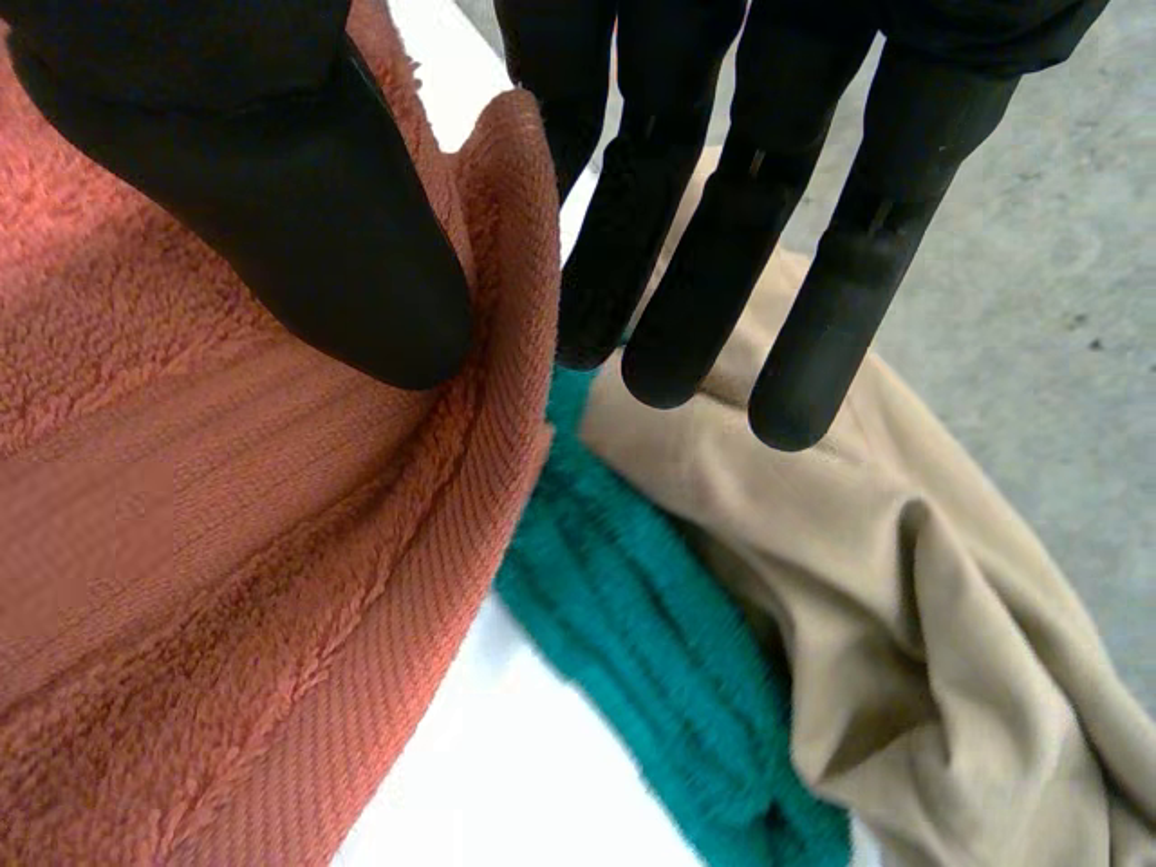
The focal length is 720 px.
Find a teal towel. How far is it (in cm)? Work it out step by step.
Location: (651, 651)
Edges: (584, 693), (731, 597)
Apparent size = √((731 - 584)² + (693 - 597)²) = 176 px
True size ≈ 5.3 cm
Depth = focal length × true size / apparent size = 720 × 5.3 / 176 = 21.7 cm
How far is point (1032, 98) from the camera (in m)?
0.47
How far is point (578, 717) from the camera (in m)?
0.21
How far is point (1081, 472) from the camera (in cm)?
54.6
